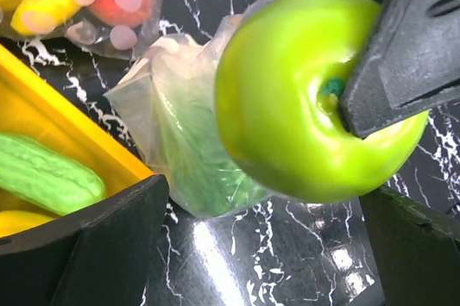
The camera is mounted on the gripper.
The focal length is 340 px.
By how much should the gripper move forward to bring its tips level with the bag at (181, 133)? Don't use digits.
Eighty-seven millimetres
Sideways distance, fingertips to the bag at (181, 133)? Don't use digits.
Left by sixty-three millimetres
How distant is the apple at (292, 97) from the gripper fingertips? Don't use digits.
Sixty-five millimetres
